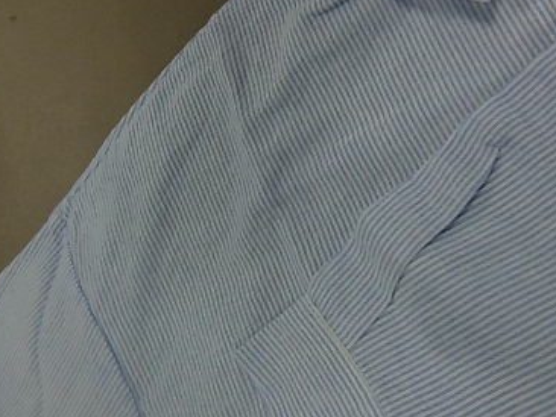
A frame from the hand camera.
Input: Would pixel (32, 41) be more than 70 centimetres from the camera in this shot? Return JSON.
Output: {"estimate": false}
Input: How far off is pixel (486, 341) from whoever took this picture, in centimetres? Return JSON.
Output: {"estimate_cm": 25.8}
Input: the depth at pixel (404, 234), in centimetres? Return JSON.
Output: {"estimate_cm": 27.4}
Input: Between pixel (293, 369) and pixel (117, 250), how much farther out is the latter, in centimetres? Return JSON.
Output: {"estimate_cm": 5.4}
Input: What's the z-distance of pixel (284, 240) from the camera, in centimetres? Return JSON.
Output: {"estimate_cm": 31.0}
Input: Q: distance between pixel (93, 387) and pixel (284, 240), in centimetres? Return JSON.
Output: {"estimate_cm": 12.9}
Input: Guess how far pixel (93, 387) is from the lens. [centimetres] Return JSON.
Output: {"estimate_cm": 35.7}
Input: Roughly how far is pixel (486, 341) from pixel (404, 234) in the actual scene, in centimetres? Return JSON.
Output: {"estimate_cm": 5.0}
